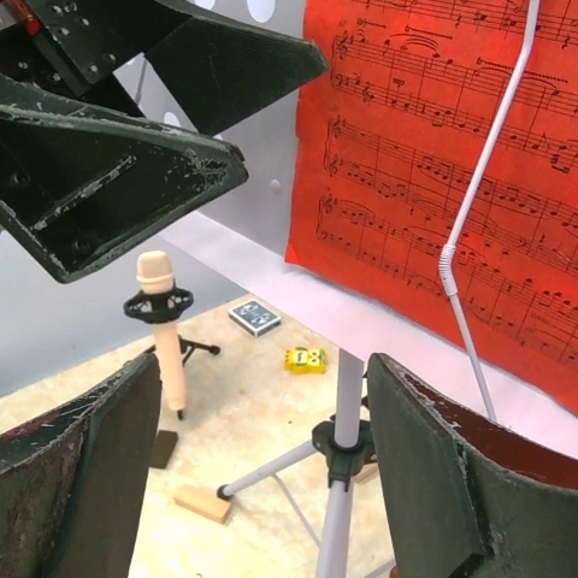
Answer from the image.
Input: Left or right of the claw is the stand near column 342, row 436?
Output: right
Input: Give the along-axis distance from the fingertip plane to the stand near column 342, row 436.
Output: around 10.2 cm
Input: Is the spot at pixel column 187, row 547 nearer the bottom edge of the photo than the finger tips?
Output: yes
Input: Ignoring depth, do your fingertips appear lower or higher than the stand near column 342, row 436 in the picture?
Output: higher
